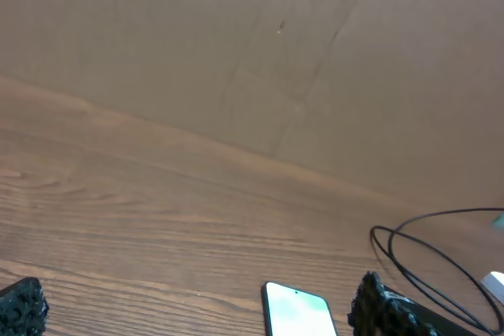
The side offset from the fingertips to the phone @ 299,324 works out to 0.092 m right.
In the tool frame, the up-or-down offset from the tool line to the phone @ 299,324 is 0.193 m down.
